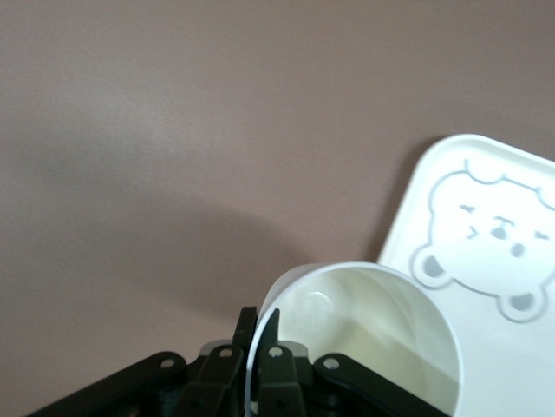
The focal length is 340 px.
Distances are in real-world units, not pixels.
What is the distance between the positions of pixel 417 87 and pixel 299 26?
9.0cm

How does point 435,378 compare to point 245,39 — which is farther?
point 245,39

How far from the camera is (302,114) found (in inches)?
9.05

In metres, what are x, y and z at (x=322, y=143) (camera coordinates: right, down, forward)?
(0.029, -0.047, 0.230)

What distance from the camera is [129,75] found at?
23.7 cm

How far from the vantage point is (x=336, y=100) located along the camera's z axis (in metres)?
0.228

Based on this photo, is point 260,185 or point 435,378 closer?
point 435,378

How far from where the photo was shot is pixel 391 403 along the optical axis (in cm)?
9.1

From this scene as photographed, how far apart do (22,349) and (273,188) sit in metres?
0.225

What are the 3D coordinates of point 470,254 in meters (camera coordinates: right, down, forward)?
(0.127, 0.028, 0.223)

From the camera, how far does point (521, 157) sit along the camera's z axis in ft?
0.700

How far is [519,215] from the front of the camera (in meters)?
0.219

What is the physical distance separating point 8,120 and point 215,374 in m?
0.258

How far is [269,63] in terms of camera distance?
0.230m

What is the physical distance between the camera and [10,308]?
250mm

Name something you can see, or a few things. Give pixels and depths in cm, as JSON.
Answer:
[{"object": "cup", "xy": [365, 339], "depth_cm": 18.7}]

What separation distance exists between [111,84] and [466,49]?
246 millimetres

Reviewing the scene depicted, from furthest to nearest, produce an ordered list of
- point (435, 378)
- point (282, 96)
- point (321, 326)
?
point (282, 96) > point (321, 326) > point (435, 378)
